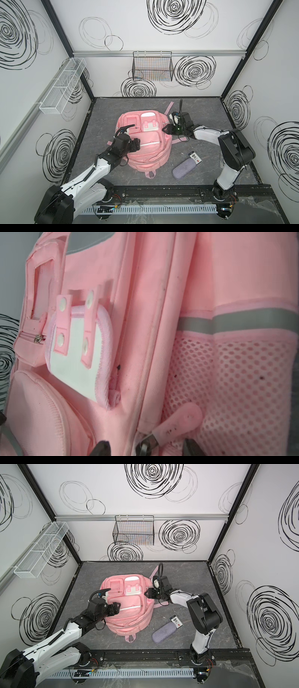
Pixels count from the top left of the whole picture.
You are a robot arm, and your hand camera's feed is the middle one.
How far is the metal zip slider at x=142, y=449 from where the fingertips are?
The Euclidean distance from the gripper fingertips to the metal zip slider at x=142, y=449 is 0.005 meters.

